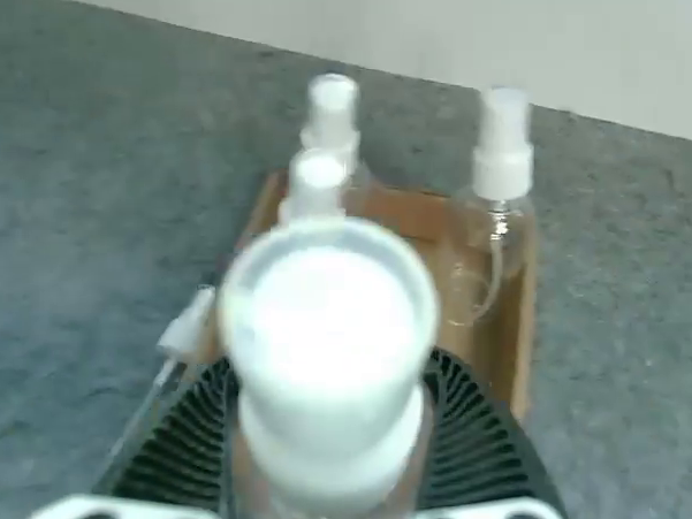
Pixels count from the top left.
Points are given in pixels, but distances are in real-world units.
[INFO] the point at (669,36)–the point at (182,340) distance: 0.33 m
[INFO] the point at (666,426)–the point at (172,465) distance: 0.26 m
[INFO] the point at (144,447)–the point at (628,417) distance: 0.25 m
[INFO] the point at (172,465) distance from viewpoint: 0.08 m
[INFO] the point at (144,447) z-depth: 0.09 m
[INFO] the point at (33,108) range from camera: 0.39 m
